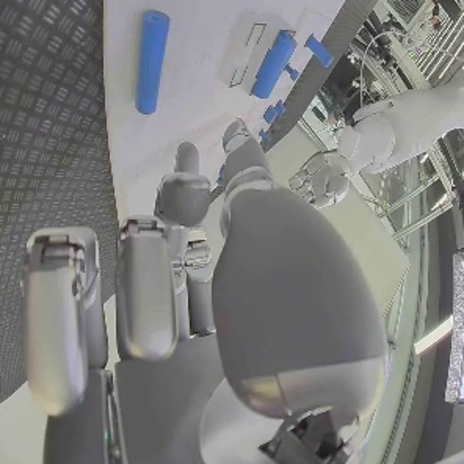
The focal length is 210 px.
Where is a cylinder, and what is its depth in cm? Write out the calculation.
Pixel: (151, 61)
Edge pixels: (143, 113), (156, 11)
Size in the image = sqrt((156 - 143)^2 + (113 - 11)^2) = 103 px
Actual size: about 5.1 cm
Distance from the camera = focal length * actual size / size in the image = 210 * 5.1 / 103 = 10.4 cm
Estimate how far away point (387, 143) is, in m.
0.326
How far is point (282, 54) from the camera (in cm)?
18.1
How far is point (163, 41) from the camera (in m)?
0.096
